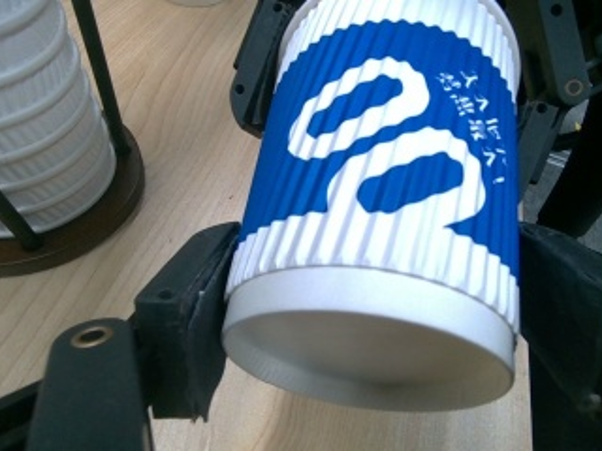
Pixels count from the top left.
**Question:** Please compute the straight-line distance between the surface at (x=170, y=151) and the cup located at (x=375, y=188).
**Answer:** 204 mm

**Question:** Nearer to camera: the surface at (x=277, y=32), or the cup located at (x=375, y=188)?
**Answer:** the cup located at (x=375, y=188)

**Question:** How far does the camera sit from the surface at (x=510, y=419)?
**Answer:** 177 mm

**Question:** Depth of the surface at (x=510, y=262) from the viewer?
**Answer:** 67 mm

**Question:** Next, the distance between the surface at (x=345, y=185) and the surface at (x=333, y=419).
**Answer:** 139 mm

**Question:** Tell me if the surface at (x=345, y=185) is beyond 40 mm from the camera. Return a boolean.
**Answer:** true

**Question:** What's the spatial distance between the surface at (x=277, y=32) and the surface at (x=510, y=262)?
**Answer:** 94 mm

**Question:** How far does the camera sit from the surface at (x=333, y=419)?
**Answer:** 171 mm

